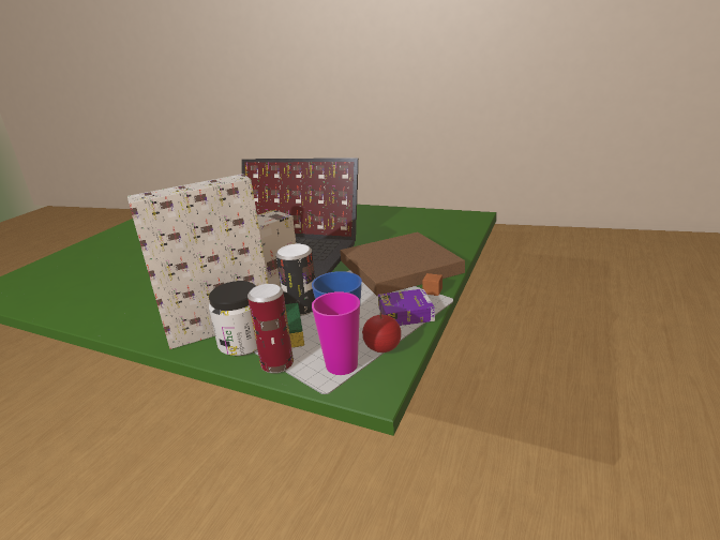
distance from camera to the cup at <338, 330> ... 67.5 cm.
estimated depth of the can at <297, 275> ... 84.3 cm.
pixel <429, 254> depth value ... 102.7 cm.
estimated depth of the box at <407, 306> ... 83.6 cm.
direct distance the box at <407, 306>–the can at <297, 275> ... 20.2 cm.
